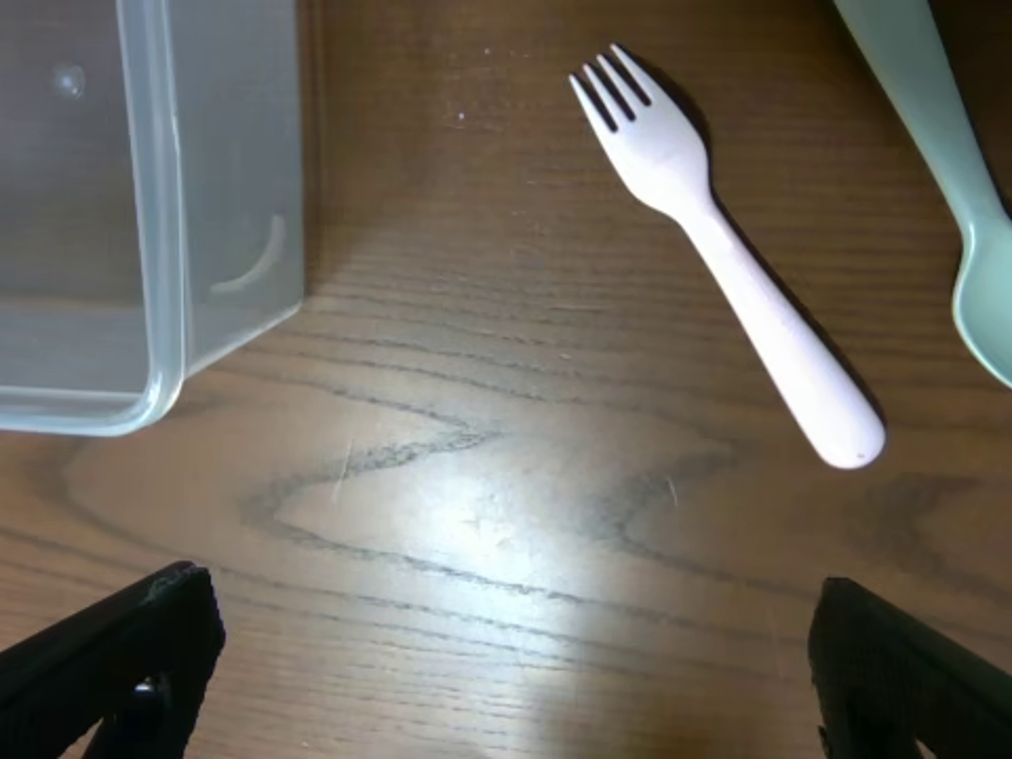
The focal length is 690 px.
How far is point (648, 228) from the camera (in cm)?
22.5
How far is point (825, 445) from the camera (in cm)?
22.8
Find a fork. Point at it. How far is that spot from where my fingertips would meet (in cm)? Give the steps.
Where the fingertips would meet: at (502, 628), depth ~ 9.5 cm
Fork: at (644, 129), depth ~ 20.8 cm
Forward = object depth - fingertip depth = 20.8 - 9.5 = 11.3 cm
Right of the fingertips ~ 4.3 cm
Down from the fingertips ~ -11.0 cm
Total distance = sqrt(forward**2 + right**2 + down**2) = sqrt(11.3**2 + 4.3**2 + (-11.0)**2) = 16.3 cm
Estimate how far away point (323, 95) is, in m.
0.23
